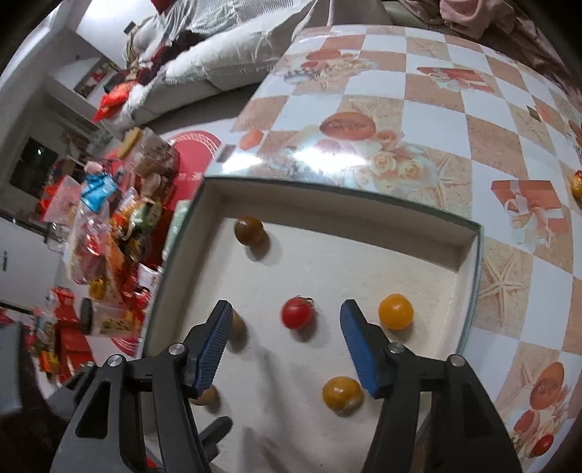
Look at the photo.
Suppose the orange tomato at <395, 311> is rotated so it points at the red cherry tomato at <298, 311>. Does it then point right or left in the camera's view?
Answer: left
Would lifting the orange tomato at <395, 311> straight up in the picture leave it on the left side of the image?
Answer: no
